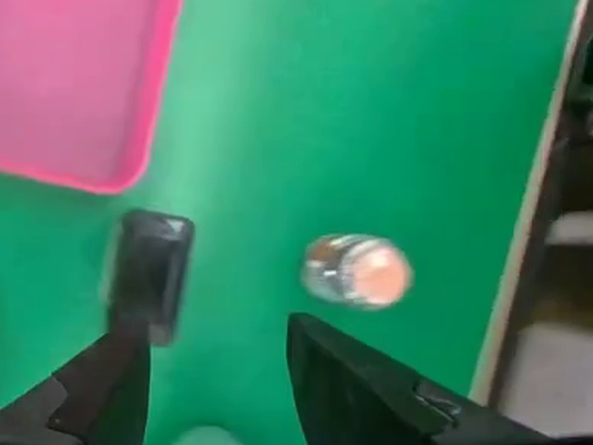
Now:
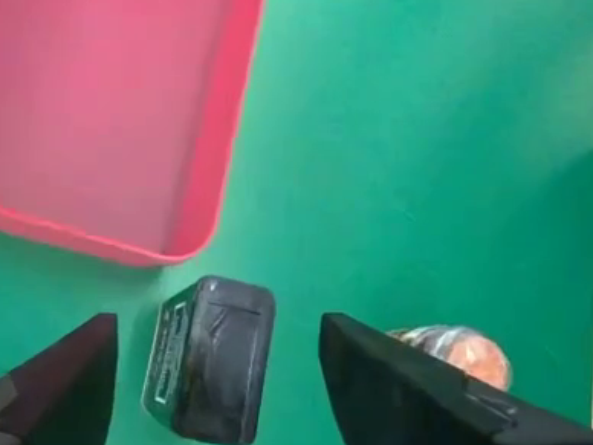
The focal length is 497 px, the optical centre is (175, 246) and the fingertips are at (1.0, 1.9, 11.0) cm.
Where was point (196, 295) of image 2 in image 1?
[131, 227]
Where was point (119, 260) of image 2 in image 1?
[71, 188]
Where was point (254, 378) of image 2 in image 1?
[172, 292]
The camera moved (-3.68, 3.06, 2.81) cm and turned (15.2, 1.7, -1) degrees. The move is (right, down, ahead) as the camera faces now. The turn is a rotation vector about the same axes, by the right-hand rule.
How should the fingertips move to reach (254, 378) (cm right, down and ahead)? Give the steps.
Match in image 1: (172, 292)
Lens distortion: small
With the camera's turn undone = (172, 292) rotated by (-15.2, -1.7, 1) degrees = (154, 432)
Shift in x = 154 − 254 = -100 px
Pixels from centre = 154 − 175 = -21 px
Depth = (focal length × move right − pixels from centre × move ahead) / shift = (497 × (-3.68) − (-21) × 2.81) / (-100) = (-1828.96 − (-59.01)) / (-100) = -1769.95 / (-100) = 17.7 cm
Right of the camera = (x − centre x) × depth / focal length = (254 − 175) × 17.7 / 497 = 2.8 cm
Down from the camera = (y − centre y) × depth / focal length = (378 − 246) × 17.7 / 497 = 4.7 cm
Offset = (right, down, depth) − fingertips = (2.8, 4.7, 17.7) − (1.0, 1.9, 11.0) = (1.8, 2.8, 6.7) cm
Between the fingers? no
